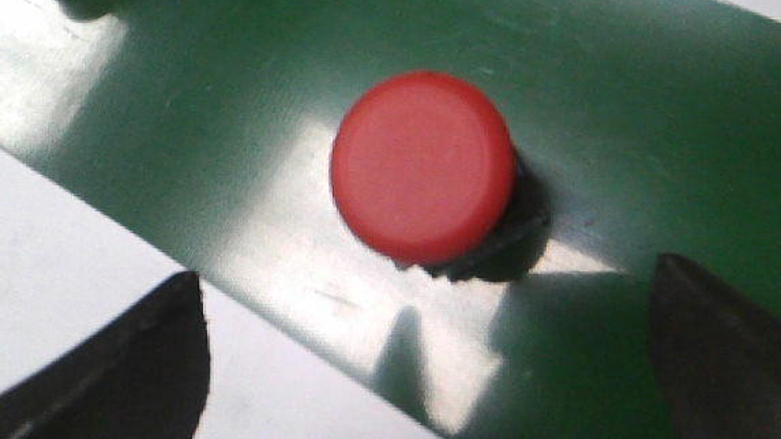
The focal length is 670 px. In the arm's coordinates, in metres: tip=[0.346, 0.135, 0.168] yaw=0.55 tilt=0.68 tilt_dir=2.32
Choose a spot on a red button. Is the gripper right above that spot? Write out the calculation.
Red button: at (423, 160)
Spot straight below the gripper: (481, 326)
Gap right in the image: about -0.002 m
Gap up in the image: about 0.028 m
Image right, in the arm's axes = (cos(yaw), sin(yaw)) = (cos(0.55), sin(0.55)) = (0.853, 0.523)
Image up, in the arm's axes = (-sin(yaw), cos(yaw)) = (-0.523, 0.853)
Move = gap right * image right + gap up * image up = -0.002 * (0.853, 0.523) + 0.028 * (-0.523, 0.853) = (-0.016, 0.023) m
Goal = tip + move = (0.346, 0.135) + (-0.016, 0.023) = (0.330, 0.158) m
Distance to move = sqrt((-0.016)^2 + 0.023^2) = 0.028 m
Lined up (within 0.02 m)? 0.028 >= 0.02, so no
